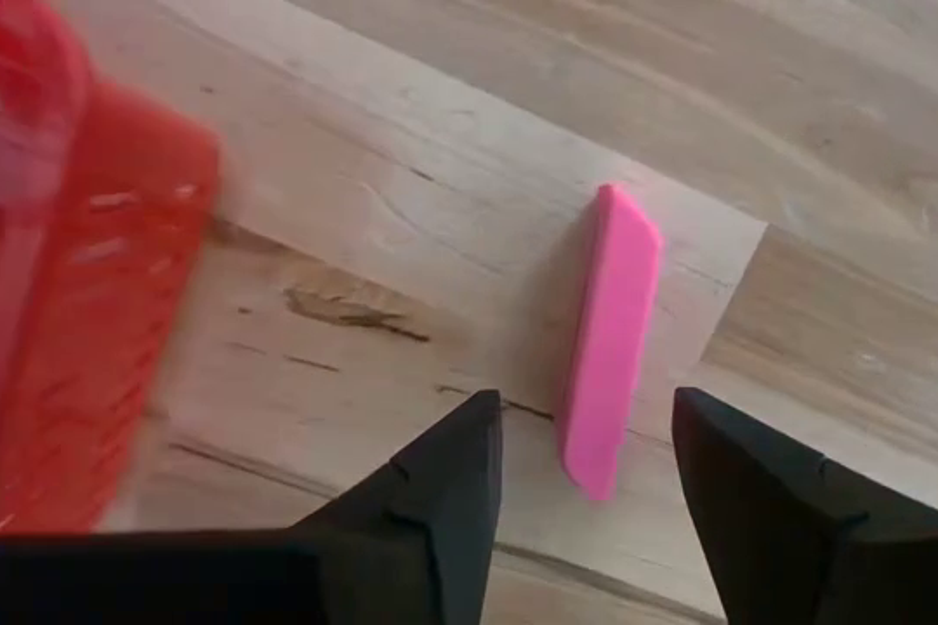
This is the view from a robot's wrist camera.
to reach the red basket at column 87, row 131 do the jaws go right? Nope.
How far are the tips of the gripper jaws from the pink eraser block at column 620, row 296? 2.4 cm.
